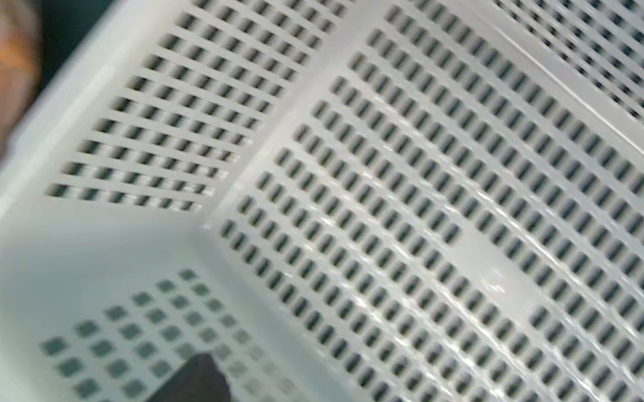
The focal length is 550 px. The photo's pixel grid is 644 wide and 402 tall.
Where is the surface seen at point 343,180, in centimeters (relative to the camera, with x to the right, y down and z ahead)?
(1.3, -1.2, 30.7)

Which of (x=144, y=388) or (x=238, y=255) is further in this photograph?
(x=238, y=255)

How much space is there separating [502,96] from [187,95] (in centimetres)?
15.5

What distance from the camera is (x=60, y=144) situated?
246 millimetres

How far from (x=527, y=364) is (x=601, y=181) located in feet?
0.307

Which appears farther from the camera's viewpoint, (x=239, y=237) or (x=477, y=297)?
(x=239, y=237)

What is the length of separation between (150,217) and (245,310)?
0.067 meters

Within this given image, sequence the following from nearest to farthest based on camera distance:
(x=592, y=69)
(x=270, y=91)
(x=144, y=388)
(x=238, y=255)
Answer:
(x=592, y=69) → (x=144, y=388) → (x=270, y=91) → (x=238, y=255)

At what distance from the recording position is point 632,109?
0.758 ft

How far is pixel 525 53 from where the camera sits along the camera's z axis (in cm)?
26.8

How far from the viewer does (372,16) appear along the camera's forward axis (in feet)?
0.970

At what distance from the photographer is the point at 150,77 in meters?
0.251

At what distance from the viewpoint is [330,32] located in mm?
295

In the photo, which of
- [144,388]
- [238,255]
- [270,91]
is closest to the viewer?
[144,388]

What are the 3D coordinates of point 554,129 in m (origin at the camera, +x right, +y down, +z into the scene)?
(0.120, -0.034, 0.265)

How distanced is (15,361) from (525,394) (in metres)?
0.216

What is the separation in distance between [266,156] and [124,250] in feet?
0.259

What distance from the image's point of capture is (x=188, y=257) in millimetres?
325

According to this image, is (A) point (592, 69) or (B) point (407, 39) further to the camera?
(B) point (407, 39)

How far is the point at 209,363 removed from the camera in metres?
0.107

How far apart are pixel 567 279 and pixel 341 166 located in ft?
0.432

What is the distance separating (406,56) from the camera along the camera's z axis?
29.3cm

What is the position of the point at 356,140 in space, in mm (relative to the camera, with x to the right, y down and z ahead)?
(20, -32, 305)
